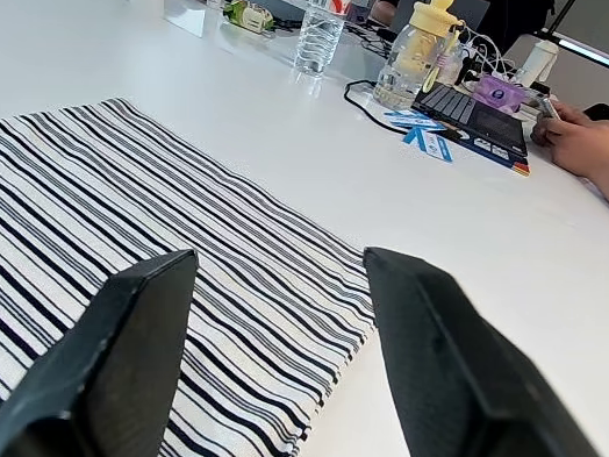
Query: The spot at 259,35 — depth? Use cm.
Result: 73.9 cm
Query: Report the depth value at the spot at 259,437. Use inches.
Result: 6.2 in
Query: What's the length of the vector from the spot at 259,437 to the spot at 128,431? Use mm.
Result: 115 mm
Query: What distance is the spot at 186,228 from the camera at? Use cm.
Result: 24.5 cm
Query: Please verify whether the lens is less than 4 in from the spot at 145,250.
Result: no
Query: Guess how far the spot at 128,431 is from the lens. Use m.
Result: 0.060 m
